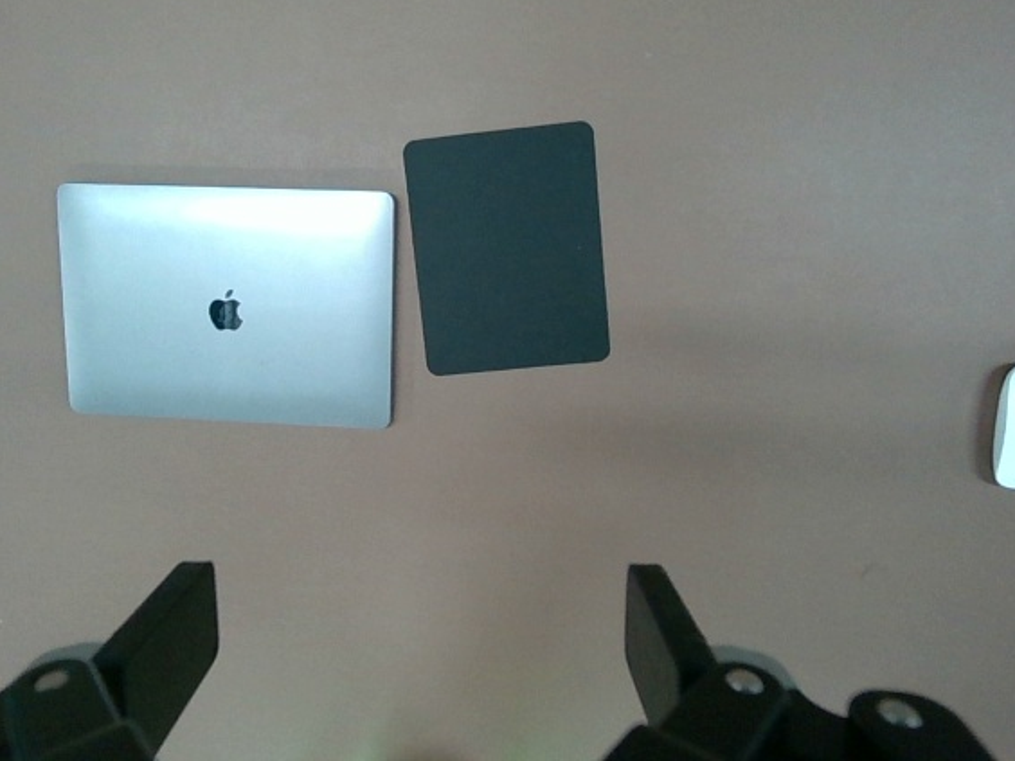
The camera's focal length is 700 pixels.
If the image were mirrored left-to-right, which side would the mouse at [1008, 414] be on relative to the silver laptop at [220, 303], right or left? Left
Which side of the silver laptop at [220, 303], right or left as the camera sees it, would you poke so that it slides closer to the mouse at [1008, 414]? Left
